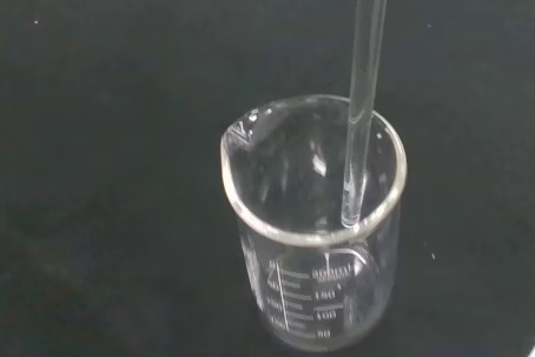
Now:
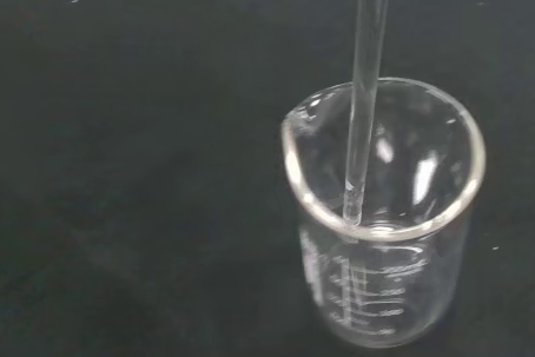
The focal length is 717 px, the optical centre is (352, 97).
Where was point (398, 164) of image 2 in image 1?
[332, 176]
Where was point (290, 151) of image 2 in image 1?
[227, 164]
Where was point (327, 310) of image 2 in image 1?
[268, 315]
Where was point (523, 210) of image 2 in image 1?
[460, 220]
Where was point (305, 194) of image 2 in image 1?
[242, 205]
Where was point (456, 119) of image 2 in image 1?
[383, 134]
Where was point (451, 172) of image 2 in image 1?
[379, 182]
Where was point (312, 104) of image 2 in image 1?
[250, 119]
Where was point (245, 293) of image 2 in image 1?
[192, 302]
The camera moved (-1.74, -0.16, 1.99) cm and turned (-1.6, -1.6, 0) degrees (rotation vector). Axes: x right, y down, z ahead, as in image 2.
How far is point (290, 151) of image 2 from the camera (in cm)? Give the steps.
In image 1: (227, 164)
Lens distortion: small
Without the rotation = (227, 164) rotated by (1.6, 1.6, 0) degrees = (248, 144)
Disparity in x = 248 − 290 = -42 px
Pixels from centre = 248 − 352 = -104 px
Depth = (focal length × move right − pixels from centre × move ahead) ÷ disparity = (717 × (-1.74) − (-104) × 1.99) ÷ (-42) = (-1247.58 − (-206.96)) ÷ (-42) = -1040.62 ÷ (-42) = 24.8 cm
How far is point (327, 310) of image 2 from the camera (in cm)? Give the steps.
In image 1: (268, 315)
Lens distortion: small
Without the rotation = (268, 315) rotated by (1.6, 1.6, 0) degrees = (289, 293)
Disparity in x = 289 − 327 = -38 px
Pixels from centre = 289 − 352 = -63 px
Depth = (focal length × move right − pixels from centre × move ahead) ÷ disparity = (717 × (-1.74) − (-63) × 1.99) ÷ (-38) = (-1247.58 − (-125.37)) ÷ (-38) = -1122.21 ÷ (-38) = 29.5 cm
